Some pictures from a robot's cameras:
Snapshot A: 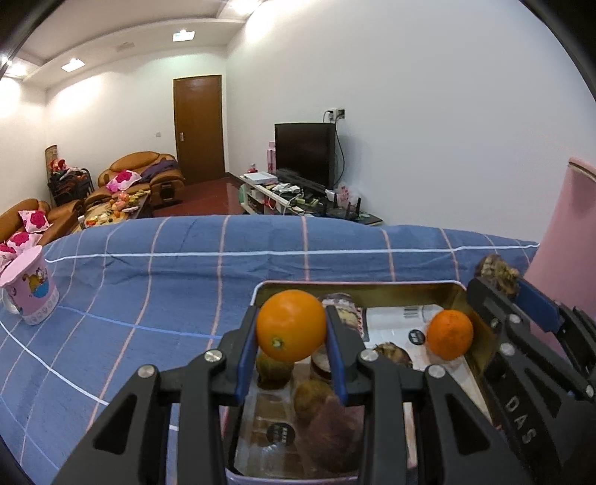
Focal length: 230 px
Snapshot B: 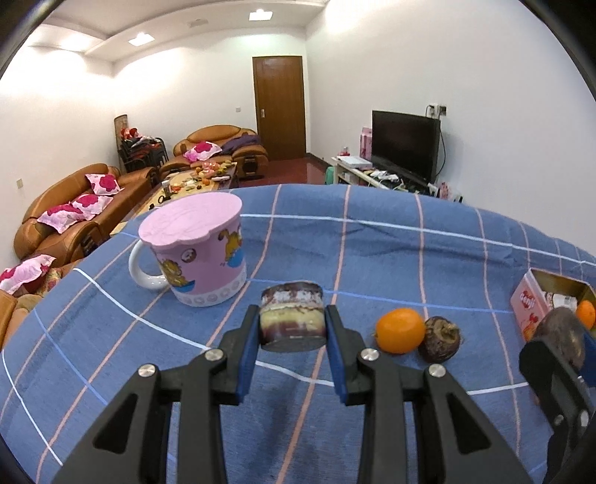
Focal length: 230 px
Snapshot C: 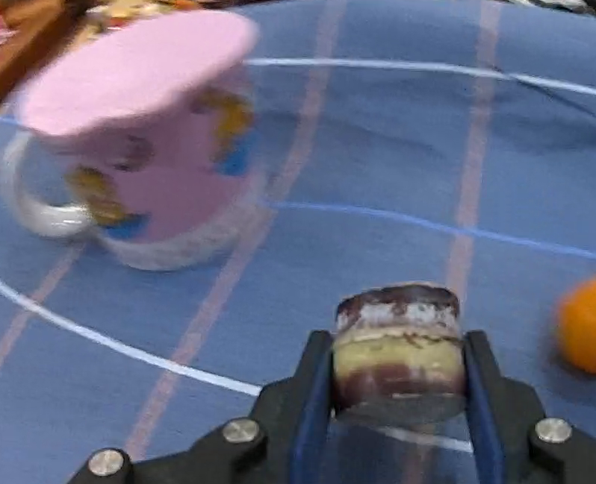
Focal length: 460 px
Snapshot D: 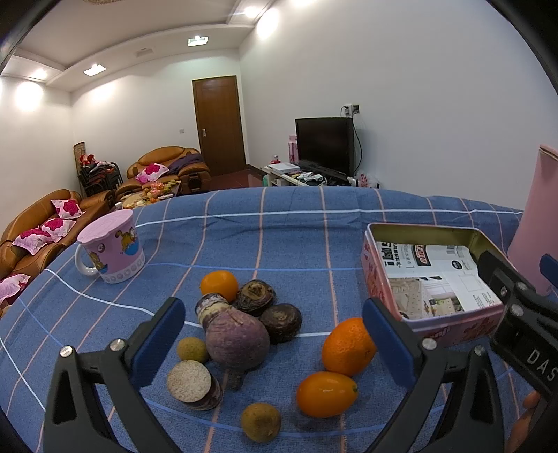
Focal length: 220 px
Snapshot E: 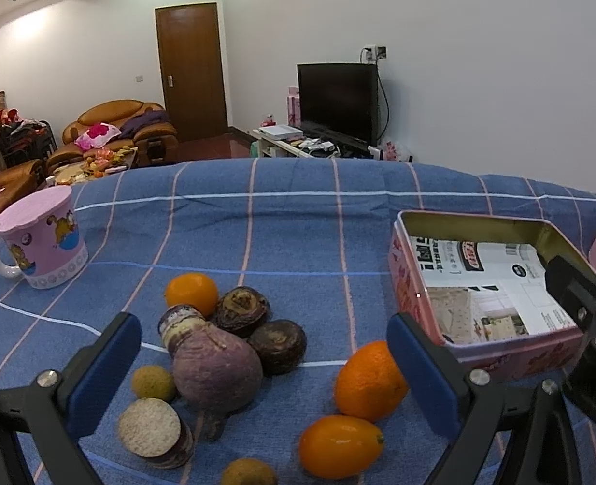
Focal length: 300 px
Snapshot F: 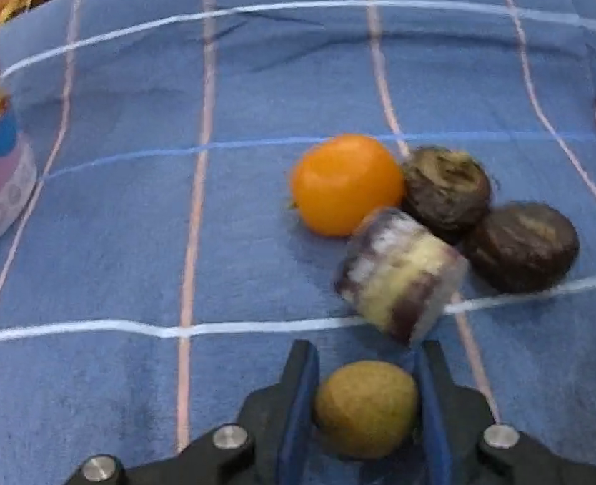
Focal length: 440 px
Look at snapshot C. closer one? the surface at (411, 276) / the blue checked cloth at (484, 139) The surface at (411, 276).
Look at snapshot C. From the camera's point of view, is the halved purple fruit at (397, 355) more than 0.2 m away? No.
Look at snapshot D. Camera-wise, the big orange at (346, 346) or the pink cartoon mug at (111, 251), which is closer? The big orange.
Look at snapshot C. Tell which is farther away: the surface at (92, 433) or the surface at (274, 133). The surface at (274, 133).
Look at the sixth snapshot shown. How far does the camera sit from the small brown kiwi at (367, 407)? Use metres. 0.1 m.
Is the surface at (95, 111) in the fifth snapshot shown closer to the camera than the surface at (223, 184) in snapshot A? Yes.
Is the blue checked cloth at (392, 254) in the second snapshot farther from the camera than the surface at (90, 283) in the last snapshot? Yes.
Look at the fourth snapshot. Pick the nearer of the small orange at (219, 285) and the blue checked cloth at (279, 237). The small orange.
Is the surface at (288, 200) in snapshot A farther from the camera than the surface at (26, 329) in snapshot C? Yes.
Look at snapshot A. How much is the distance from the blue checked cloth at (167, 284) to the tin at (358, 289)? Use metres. 0.2 m.
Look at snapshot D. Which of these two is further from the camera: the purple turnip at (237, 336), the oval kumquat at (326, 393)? The purple turnip.
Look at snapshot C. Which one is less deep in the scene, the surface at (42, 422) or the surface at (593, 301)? The surface at (593, 301).
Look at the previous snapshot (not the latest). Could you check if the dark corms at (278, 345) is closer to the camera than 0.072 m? No.
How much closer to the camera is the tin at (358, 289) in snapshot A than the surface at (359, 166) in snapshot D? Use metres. 1.3 m.
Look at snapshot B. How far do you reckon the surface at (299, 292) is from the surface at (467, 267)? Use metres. 0.2 m.
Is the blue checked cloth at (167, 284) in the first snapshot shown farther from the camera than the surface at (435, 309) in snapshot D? Yes.
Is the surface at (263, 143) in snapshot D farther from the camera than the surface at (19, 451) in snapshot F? Yes.
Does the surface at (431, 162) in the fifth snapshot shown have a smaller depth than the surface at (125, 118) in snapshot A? Yes.
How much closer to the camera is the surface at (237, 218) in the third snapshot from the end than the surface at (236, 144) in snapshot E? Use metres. 3.3 m.
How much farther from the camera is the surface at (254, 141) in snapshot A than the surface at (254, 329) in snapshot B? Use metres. 2.6 m.
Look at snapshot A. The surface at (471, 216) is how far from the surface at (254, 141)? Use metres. 2.6 m.
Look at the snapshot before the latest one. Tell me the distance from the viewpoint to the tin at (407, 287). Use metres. 0.2 m.
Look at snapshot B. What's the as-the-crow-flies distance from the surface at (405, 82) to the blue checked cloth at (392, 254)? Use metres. 1.9 m.
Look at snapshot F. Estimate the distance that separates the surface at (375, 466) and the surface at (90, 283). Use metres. 0.1 m.
